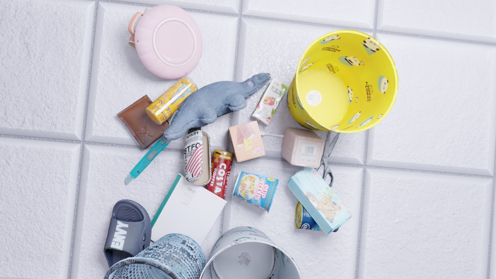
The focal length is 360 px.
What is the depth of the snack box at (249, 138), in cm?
96.4
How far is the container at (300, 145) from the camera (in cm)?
95.7
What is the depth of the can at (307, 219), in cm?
98.2
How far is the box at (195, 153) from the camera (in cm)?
95.4
